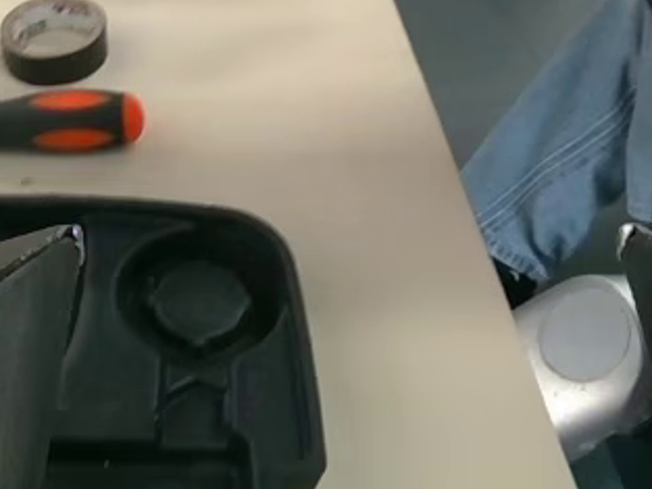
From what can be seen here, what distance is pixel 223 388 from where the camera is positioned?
0.878ft

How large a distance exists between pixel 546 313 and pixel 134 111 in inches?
11.20

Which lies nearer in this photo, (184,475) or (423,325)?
(184,475)

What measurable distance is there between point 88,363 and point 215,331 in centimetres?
4.4

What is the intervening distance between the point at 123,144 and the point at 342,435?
0.16 meters

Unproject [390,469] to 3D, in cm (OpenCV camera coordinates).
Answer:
(2.1, 7.5, 27.9)

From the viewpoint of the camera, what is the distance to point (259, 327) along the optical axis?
284 mm

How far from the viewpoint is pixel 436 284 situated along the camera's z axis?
0.34 metres

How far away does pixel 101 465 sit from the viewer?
0.835 feet

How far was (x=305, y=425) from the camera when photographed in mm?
257

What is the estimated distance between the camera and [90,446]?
0.25 metres

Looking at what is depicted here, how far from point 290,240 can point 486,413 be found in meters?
0.10

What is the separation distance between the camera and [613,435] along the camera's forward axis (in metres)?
0.46

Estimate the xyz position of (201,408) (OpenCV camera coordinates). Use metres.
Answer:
(-0.040, 0.053, 0.266)

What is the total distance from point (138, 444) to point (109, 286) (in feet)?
0.19

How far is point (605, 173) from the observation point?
45.17 inches

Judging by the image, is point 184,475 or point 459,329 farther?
point 459,329

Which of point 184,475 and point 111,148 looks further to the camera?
point 111,148

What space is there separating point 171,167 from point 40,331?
27.4cm

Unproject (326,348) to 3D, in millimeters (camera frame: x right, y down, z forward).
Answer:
(0, 39, 307)

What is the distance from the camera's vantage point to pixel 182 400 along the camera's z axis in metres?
0.27
